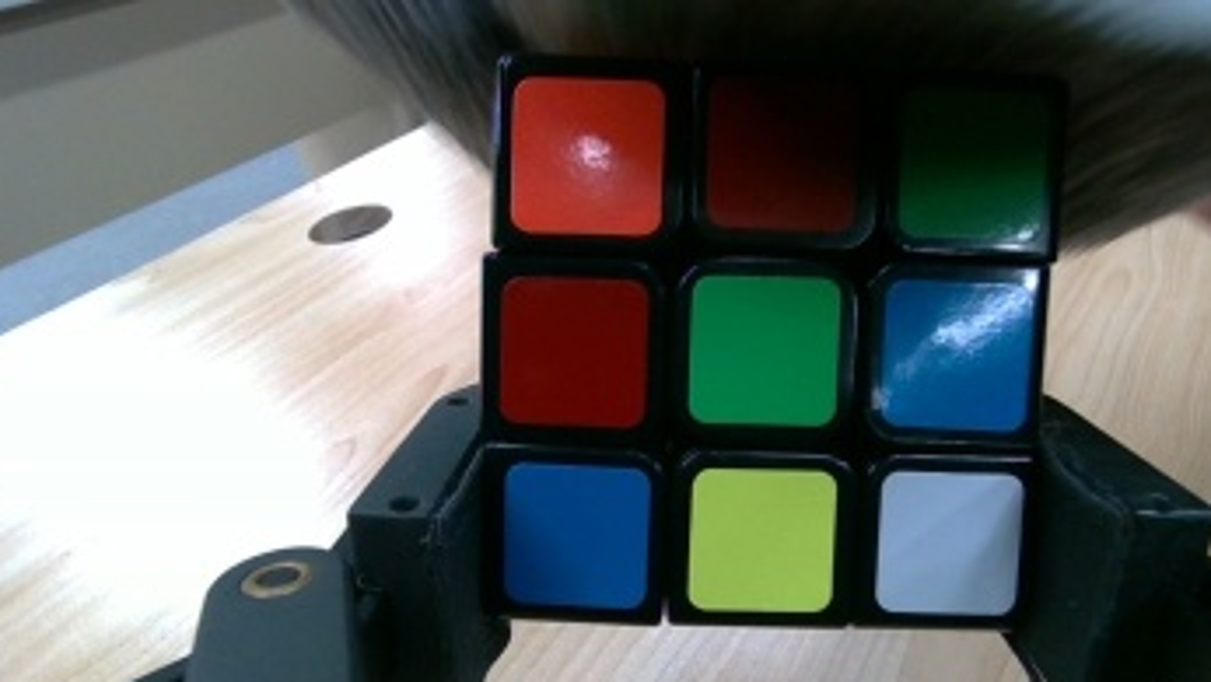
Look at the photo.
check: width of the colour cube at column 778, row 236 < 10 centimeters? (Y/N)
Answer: Y
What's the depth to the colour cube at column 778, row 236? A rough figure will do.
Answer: 8 centimeters
